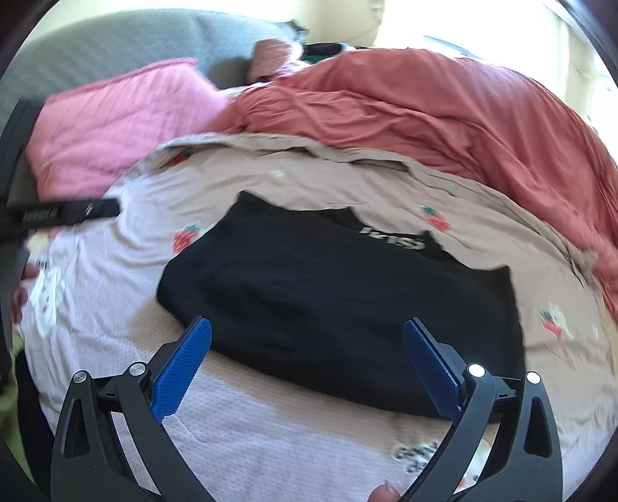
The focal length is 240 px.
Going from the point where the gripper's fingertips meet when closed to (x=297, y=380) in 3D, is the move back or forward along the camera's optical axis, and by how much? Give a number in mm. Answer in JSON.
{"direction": "forward", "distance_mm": 45}

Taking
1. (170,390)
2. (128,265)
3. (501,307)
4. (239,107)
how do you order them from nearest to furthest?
1. (170,390)
2. (501,307)
3. (128,265)
4. (239,107)

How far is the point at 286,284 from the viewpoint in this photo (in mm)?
230

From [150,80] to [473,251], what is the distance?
0.925 meters

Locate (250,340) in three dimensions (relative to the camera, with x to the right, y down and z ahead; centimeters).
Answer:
(-5.0, 7.6, 19.7)

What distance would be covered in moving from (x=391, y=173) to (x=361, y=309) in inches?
14.35

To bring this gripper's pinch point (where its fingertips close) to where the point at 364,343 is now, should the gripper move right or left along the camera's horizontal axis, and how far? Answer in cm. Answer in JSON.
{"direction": "right", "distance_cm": 4.8}

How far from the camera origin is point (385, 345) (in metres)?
0.189

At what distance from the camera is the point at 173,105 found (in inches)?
20.06

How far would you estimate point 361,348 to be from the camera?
18.7 centimetres

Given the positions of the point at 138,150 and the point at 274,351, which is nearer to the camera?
the point at 274,351

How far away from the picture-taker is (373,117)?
0.485m

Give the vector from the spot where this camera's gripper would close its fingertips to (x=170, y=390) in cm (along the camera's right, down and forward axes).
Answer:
(-5.1, 1.3, -6.4)

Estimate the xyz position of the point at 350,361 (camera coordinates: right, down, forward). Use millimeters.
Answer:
(36, 88, 178)

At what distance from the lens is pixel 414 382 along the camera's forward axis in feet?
0.544

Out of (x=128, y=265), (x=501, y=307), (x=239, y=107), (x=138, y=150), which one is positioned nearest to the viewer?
(x=501, y=307)

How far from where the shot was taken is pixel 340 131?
0.496 metres

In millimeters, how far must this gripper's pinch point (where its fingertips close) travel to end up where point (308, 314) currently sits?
82

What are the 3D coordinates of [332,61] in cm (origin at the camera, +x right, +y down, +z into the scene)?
(7.6, -56.6, 52.2)

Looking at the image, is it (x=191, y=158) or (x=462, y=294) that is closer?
(x=462, y=294)

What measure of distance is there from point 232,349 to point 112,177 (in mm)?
518

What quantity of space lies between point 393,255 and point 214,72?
1.047 m

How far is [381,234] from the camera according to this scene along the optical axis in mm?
325

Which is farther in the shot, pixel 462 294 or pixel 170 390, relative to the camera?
pixel 462 294

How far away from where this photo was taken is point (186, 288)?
8.70 inches

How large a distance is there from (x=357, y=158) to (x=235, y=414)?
1.645ft

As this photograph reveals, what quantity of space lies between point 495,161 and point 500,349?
47.0 centimetres
